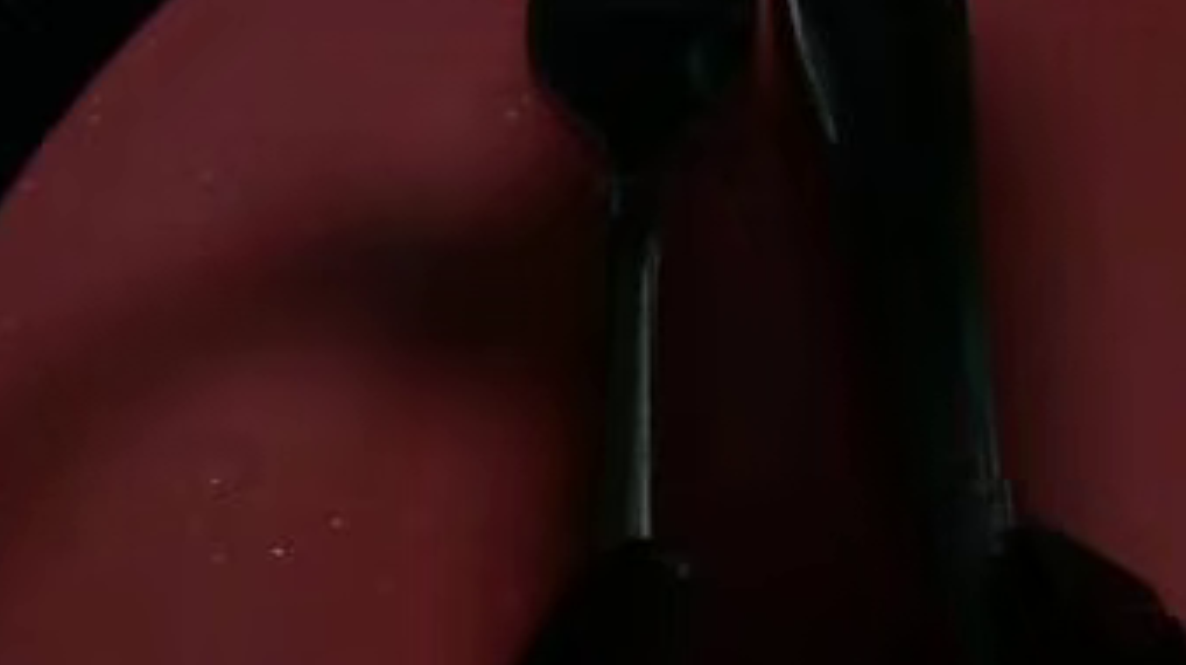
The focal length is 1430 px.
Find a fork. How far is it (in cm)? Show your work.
Pixel: (634, 47)
Edges: (540, 82), (736, 82)
Apparent size = 736 - 540 = 196 px
Real size: about 1.9 cm
Depth = focal length * real size / apparent size = 1430 * 1.9 / 196 = 13.9 cm
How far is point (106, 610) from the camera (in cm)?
11.9
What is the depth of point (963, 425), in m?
0.11
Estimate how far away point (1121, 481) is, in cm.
12.3
